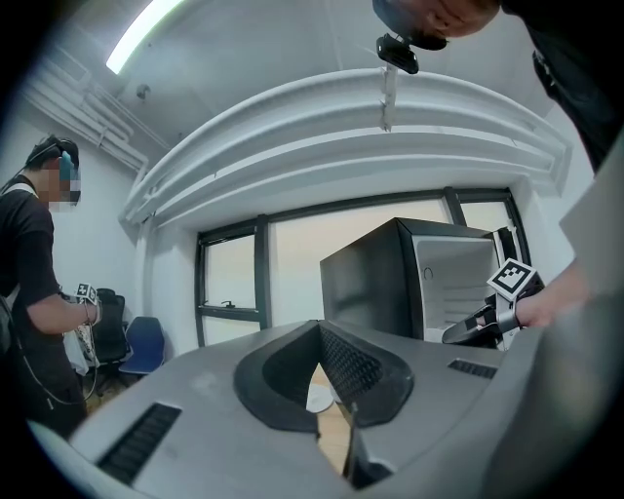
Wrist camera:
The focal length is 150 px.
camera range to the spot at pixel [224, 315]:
1.224 metres
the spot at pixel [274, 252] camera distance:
1.248 metres
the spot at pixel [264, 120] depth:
0.645 metres
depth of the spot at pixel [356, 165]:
0.889 metres
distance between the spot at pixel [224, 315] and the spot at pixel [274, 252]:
0.794 metres
